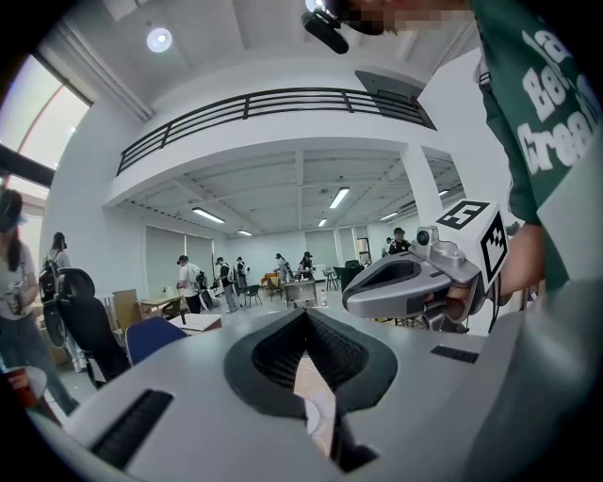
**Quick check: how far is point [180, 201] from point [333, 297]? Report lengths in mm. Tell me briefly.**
As the crow flies, point [180, 201] to point [333, 297] is 4651 mm.

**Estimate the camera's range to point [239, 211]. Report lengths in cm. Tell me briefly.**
Relative to the camera, point [239, 211] sits at a depth of 382.0 cm.

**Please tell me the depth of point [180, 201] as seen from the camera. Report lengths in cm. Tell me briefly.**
Point [180, 201] sits 253.0 cm from the camera.

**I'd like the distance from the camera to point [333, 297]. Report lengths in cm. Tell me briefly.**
Point [333, 297] lies at roughly 398.6 cm from the camera.

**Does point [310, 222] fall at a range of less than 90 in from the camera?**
no

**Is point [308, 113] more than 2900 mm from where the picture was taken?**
no

